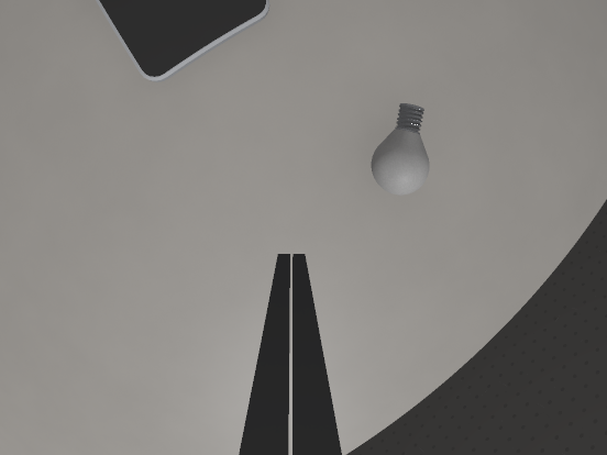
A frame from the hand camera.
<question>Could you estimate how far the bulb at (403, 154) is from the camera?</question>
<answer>162 mm</answer>
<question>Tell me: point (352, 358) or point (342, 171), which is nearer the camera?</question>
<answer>point (342, 171)</answer>
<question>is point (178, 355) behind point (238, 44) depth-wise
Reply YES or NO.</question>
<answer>YES</answer>
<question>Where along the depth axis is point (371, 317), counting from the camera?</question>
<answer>217 mm</answer>
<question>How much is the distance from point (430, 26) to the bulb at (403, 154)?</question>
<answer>87 mm</answer>
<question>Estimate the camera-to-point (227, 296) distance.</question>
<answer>200 mm</answer>
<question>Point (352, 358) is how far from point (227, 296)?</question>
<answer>95 mm</answer>
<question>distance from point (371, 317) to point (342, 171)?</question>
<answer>95 mm</answer>
